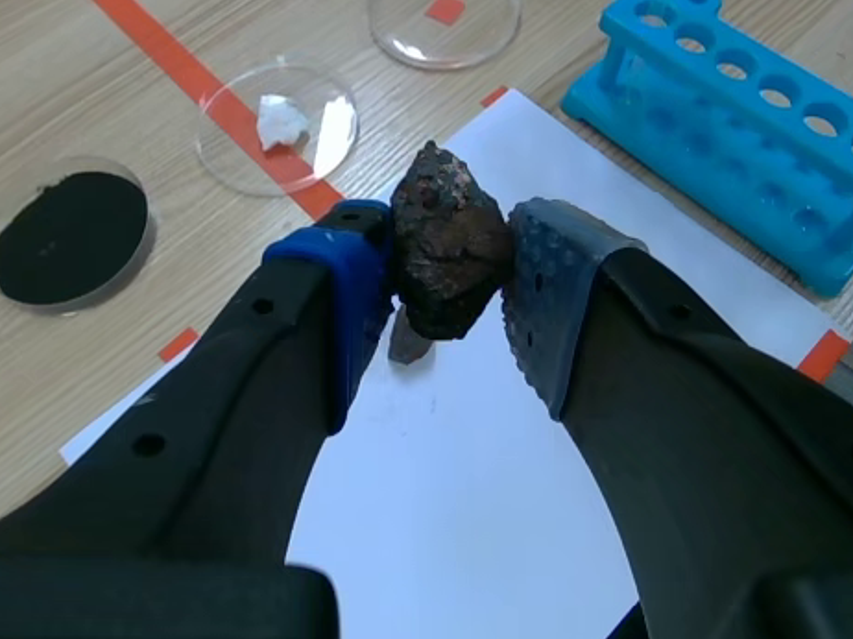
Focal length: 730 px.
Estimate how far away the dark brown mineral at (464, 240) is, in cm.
14.4
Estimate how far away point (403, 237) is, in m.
0.14
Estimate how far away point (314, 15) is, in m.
0.45
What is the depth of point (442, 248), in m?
0.14
